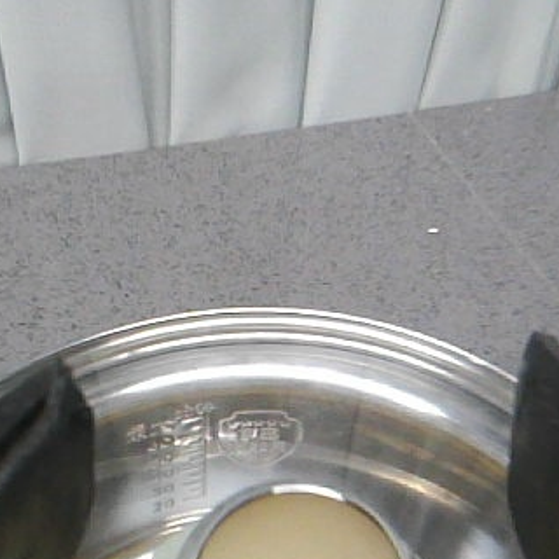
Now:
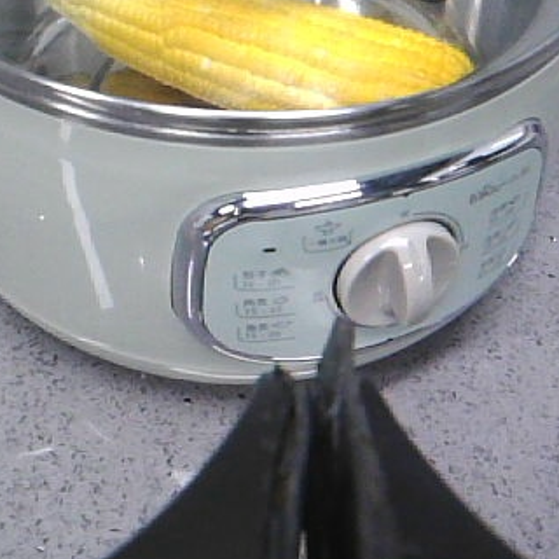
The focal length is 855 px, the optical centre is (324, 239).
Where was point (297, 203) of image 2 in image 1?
out of view
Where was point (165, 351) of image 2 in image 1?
out of view
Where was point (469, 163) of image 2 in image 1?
out of view
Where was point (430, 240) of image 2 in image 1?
out of view
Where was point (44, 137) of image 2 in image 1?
out of view
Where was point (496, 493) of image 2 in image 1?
out of view
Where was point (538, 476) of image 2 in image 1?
out of view
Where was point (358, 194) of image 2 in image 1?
out of view
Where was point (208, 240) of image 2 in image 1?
out of view
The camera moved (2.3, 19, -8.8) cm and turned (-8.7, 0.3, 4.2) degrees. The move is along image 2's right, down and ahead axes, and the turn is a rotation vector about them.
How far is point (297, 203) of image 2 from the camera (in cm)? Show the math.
In image 1: out of view, so can't triangulate
Depth ~ 22.3 cm
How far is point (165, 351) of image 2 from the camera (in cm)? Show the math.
In image 1: out of view, so can't triangulate
Depth ~ 27.5 cm
